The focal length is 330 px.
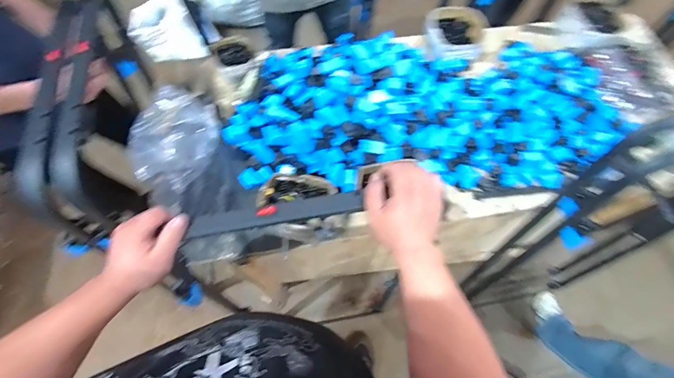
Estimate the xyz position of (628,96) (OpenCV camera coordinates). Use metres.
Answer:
(0.867, -0.276, 0.993)

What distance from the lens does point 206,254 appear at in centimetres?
76.4

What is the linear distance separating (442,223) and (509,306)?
999 mm

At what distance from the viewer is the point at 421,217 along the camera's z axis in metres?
0.45

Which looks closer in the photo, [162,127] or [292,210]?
[292,210]

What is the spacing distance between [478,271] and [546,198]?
493 mm

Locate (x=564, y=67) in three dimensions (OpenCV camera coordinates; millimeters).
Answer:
(691, -369, 1014)

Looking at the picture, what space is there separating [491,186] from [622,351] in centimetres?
72.4

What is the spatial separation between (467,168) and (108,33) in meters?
0.93

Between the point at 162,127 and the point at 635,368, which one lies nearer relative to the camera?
the point at 162,127

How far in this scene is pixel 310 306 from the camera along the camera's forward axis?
1451 mm

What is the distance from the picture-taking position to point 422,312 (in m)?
0.41

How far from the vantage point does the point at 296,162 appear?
791mm

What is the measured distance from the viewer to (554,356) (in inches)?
52.16

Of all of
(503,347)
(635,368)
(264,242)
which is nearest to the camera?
(264,242)

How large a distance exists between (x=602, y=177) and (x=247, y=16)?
78.12 inches

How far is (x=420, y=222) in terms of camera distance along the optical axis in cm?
45.1

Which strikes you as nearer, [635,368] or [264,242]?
[264,242]

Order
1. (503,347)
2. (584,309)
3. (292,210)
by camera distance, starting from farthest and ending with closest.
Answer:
(584,309)
(503,347)
(292,210)

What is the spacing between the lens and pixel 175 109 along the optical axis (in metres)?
0.85

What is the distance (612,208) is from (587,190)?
2.272ft

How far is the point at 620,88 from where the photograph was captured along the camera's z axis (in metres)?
1.00

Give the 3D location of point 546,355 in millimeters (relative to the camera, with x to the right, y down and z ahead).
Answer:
(851, 677, 1354)
